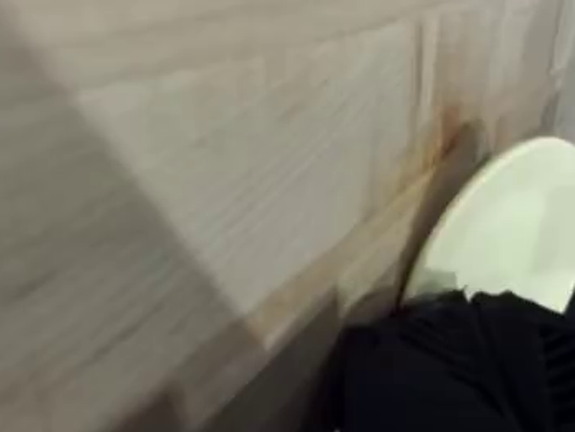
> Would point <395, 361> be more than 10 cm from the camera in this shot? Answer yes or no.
yes
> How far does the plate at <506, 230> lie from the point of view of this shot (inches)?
8.3 in.
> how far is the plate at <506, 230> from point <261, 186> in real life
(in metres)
Somewhere around 0.136 m.
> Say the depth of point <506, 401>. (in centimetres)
12.7 cm from the camera.
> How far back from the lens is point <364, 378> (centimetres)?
Its depth is about 13.7 cm.
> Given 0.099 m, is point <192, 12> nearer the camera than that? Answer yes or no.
yes
